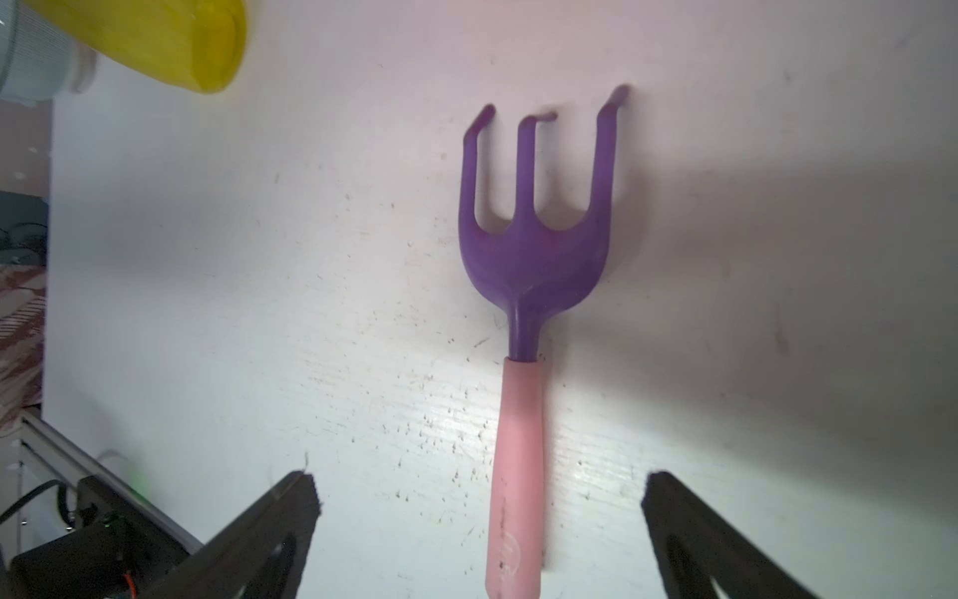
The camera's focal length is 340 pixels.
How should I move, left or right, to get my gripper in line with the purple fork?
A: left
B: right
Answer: B
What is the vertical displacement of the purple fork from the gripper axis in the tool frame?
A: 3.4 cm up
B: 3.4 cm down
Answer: A
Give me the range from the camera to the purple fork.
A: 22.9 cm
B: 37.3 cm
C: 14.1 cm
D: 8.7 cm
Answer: C
